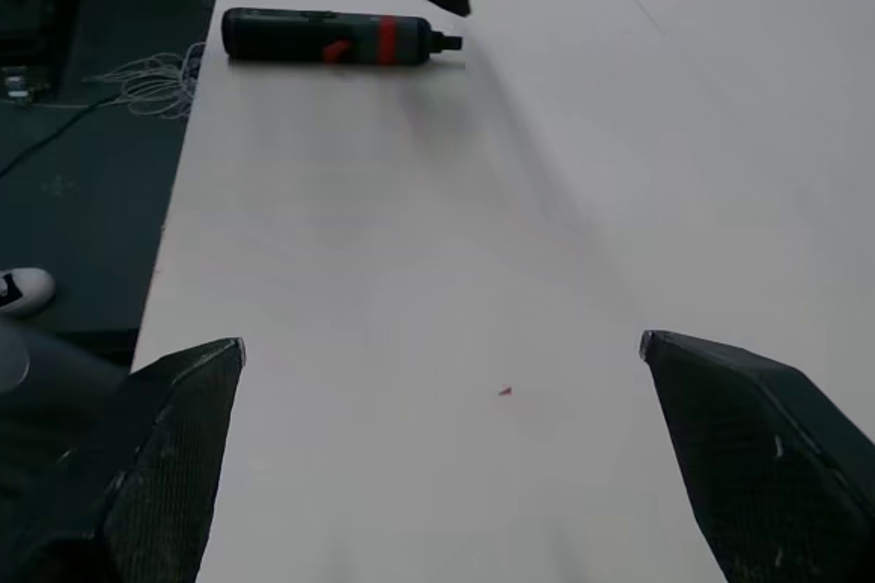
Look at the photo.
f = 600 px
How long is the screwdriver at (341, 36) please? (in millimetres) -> approx. 169 mm
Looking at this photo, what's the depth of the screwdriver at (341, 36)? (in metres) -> approx. 0.413 m
